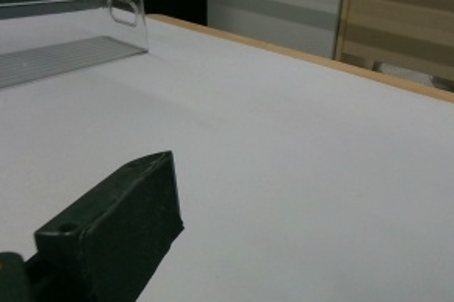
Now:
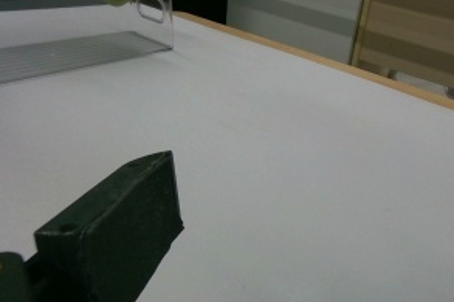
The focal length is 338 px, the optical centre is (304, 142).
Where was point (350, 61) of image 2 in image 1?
[334, 55]
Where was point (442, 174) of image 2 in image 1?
[418, 159]
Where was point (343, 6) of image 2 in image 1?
[323, 1]
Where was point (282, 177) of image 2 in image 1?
[260, 171]
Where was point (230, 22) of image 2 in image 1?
[210, 22]
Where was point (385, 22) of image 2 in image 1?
[366, 14]
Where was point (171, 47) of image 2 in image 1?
[146, 50]
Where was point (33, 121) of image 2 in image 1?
[6, 131]
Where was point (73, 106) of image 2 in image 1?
[48, 113]
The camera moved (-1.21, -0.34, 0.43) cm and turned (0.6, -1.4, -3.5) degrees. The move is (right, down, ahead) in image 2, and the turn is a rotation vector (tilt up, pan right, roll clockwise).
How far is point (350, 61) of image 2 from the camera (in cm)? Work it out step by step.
Same point in image 1: (334, 55)
Lens distortion: small
Corrected for the turn = (334, 55) rotated by (-0.6, 1.4, 3.5) degrees = (347, 61)
Disparity in x = 347 − 350 = -3 px, too small to triangulate
Depth ≈ 154.8 cm
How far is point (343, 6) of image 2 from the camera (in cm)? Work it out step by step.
Same point in image 1: (323, 1)
Lens distortion: small
Corrected for the turn = (323, 1) rotated by (-0.6, 1.4, 3.5) degrees = (340, 7)
Disparity in x = 340 − 343 = -3 px, too small to triangulate
Depth ≈ 146.0 cm
